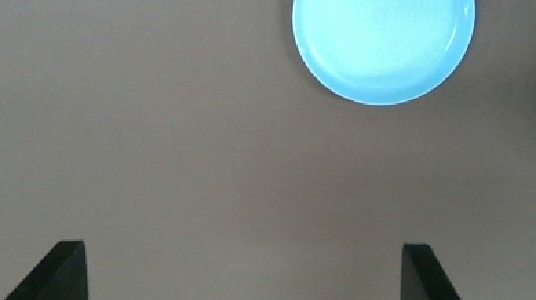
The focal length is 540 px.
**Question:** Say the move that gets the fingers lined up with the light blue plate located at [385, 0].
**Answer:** The lateral and vertical move bringing the gripper in line with the light blue plate is 0.12 m to the right and 0.10 m up.

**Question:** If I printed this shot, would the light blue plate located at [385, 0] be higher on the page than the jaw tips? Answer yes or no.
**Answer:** Yes.

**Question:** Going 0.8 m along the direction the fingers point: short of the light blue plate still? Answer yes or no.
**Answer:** No.

